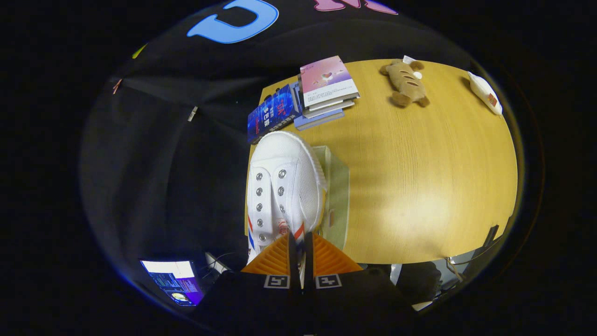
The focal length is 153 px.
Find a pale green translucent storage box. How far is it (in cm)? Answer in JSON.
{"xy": [337, 195], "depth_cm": 29.9}
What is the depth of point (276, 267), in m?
0.082
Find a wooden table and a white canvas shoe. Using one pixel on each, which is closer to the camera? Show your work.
Wooden table: pixel (420, 177), depth ≈ 30.5 cm
White canvas shoe: pixel (279, 181), depth ≈ 14.4 cm
Comparison: 14.4 < 30.5
Closer: white canvas shoe
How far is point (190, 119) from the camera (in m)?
0.734
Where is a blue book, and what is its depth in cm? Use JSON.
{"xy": [273, 114], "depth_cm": 53.3}
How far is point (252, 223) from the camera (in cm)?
14.8
